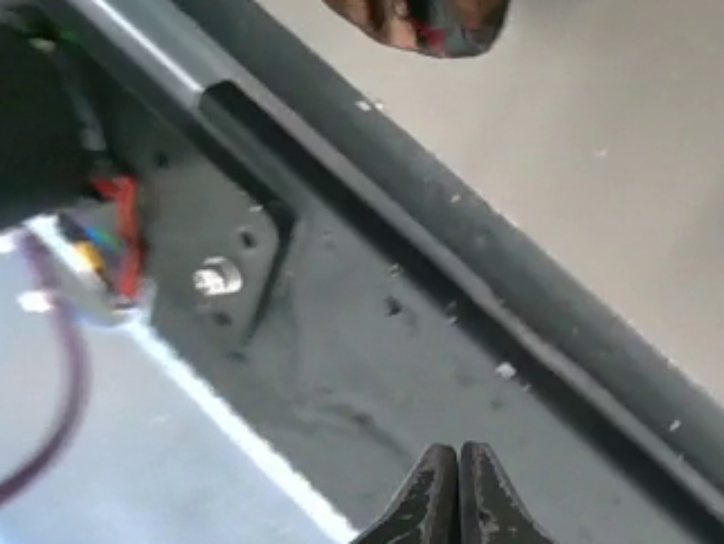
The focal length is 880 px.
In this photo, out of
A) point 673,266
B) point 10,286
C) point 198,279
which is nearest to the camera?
point 673,266

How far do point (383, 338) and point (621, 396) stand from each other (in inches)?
3.00

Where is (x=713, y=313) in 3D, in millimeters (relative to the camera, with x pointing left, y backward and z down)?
(-82, -197, 9)

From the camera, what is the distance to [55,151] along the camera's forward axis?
0.299 meters

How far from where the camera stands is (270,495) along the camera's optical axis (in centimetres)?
35.7

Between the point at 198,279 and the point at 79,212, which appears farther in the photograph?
the point at 79,212

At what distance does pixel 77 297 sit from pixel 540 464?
0.221 metres

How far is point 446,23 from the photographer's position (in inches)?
5.90

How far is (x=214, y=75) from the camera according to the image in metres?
0.291

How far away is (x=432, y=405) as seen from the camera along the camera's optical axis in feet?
0.898

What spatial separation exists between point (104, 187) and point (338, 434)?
11.7 cm

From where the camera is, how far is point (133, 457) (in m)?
0.429

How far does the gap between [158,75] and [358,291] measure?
9.5 cm

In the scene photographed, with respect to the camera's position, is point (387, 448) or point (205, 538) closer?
point (387, 448)

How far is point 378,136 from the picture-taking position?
0.881ft

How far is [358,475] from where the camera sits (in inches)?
12.19

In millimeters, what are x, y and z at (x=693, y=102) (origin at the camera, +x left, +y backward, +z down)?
(-70, -181, -36)

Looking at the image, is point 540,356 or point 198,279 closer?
point 540,356

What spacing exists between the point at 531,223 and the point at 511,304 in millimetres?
42

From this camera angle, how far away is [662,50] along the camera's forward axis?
0.595 ft

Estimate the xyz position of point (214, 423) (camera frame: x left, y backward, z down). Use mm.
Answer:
(58, -361, 61)

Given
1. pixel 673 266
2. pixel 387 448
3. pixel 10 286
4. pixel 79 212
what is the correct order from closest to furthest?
pixel 673 266 < pixel 387 448 < pixel 79 212 < pixel 10 286
